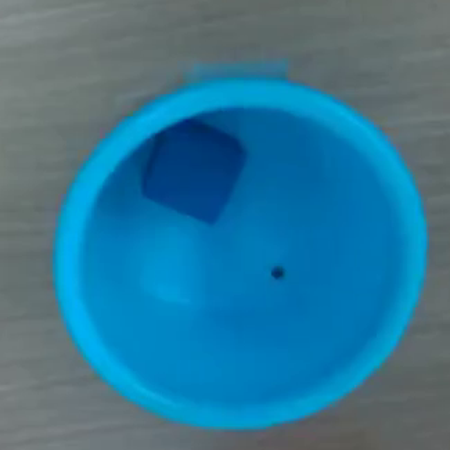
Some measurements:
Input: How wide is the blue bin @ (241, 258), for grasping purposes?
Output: around 10.0 centimetres
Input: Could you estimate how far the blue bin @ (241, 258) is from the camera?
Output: around 30.2 centimetres
